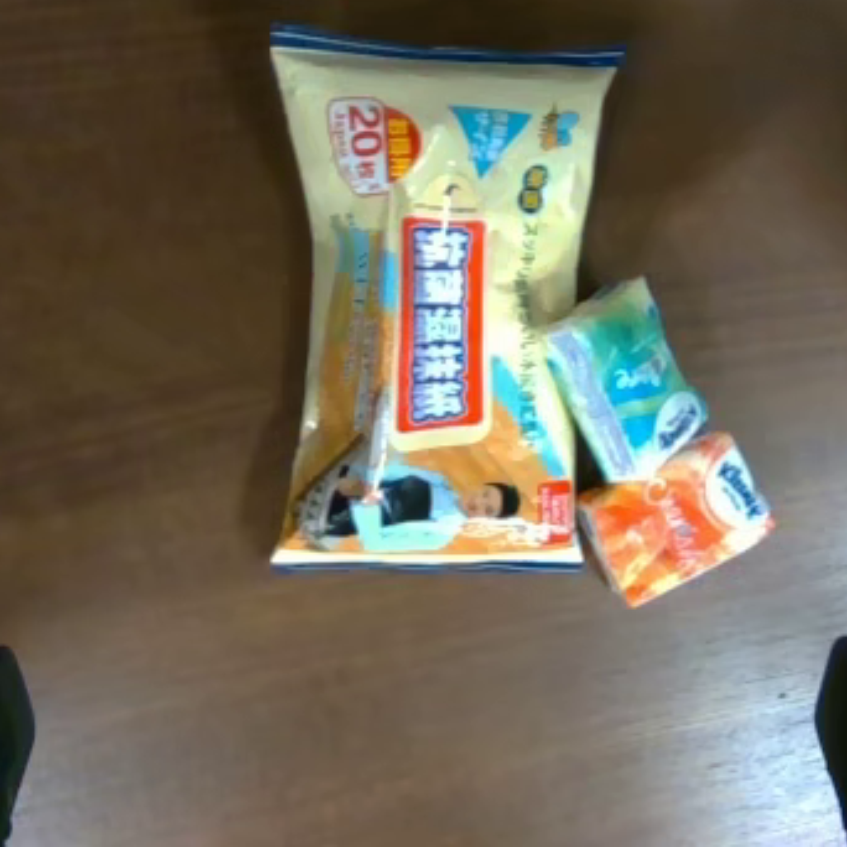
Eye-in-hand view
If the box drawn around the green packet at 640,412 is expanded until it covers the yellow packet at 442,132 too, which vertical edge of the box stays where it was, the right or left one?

right

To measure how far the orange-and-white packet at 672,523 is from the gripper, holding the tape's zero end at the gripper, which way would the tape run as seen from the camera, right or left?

right

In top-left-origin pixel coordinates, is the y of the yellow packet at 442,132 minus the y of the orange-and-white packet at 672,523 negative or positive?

negative

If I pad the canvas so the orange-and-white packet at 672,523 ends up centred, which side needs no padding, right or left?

left

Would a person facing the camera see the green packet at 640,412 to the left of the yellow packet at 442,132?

yes

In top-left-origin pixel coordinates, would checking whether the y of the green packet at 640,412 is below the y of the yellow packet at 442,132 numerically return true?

no

